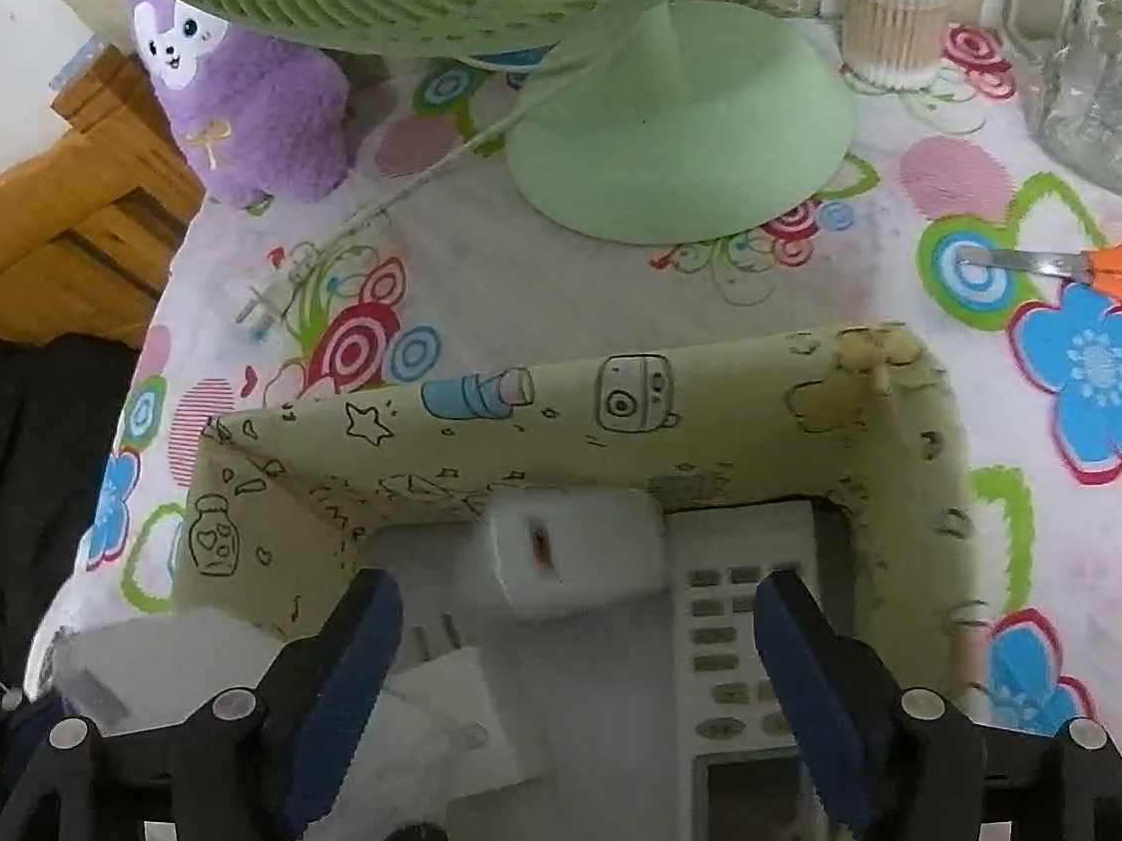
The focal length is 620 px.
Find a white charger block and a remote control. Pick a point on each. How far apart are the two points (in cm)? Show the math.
White charger block: pixel (572, 554), depth: about 15.4 cm
Remote control: pixel (747, 688), depth: about 15.6 cm
Offset across the image: about 6.4 cm
Depth offset = 15.6 - 15.4 = 0.2 cm
Distance = sqrt(offset across the image^2 + depth offset^2) = sqrt(6.4^2 + 0.2^2) = 6.4 cm
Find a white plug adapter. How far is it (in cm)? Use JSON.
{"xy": [452, 698], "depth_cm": 17.0}
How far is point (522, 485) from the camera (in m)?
0.17
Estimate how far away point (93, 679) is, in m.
0.10
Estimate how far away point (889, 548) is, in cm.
12.6
